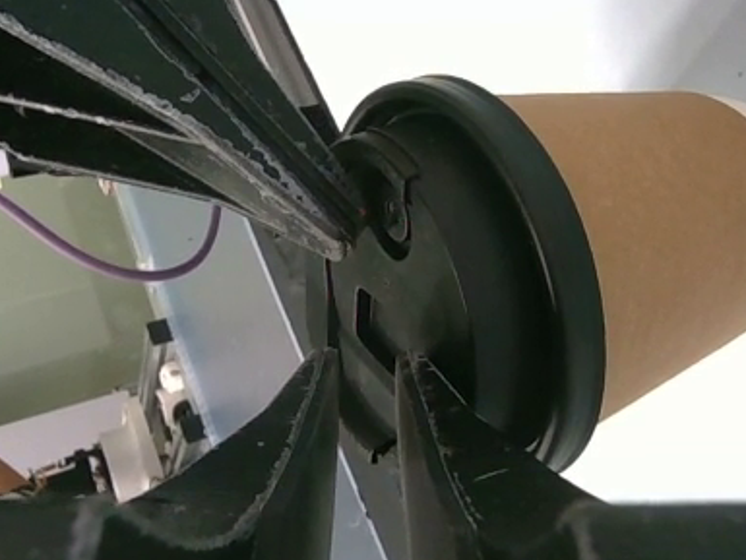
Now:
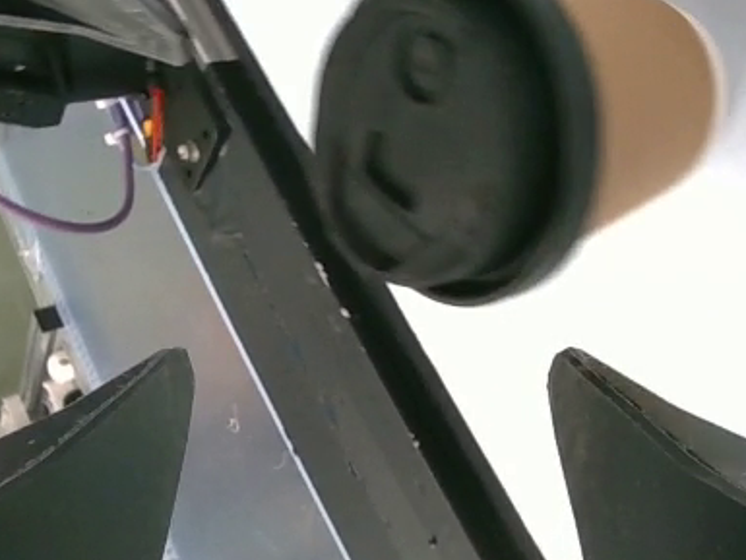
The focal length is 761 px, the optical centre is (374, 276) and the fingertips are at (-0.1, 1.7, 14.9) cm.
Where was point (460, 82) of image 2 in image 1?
[421, 236]
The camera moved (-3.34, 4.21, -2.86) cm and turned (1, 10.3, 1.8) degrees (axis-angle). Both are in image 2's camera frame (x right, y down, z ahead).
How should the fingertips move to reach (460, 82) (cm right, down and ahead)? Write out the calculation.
In image 1: (421, 236)
Lens distortion: small
With the camera's turn undone = (421, 236) rotated by (-1, -10.3, -1.8) degrees = (283, 250)
Shift in x = 283 - 460 = -177 px
Pixels from centre = 283 - 374 = -91 px
Depth = (focal length × move right - pixels from centre × move ahead) / shift = (761 × (-3.34) - (-91) × (-2.86)) / (-177) = (-2541.74 - 260.26) / (-177) = -2802 / (-177) = 15.8 cm
Right of the camera = (x - centre x) × depth / focal length = (460 - 374) × 15.8 / 761 = 1.8 cm
Down from the camera = (y - centre y) × depth / focal length = (82 - 276) × 15.8 / 761 = -4.0 cm
Offset = (right, down, depth) - fingertips = (1.8, -4.0, 15.8) - (-0.1, 1.7, 14.9) = (1.9, -5.7, 0.9) cm
Would closing now pinch that exact spot? no
